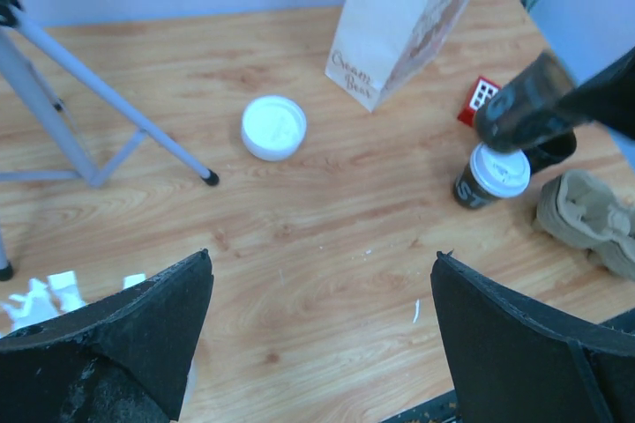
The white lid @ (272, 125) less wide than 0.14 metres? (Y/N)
Y

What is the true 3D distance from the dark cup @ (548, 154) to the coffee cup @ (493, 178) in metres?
The real-world distance between the dark cup @ (548, 154) and the coffee cup @ (493, 178) is approximately 0.106 metres.

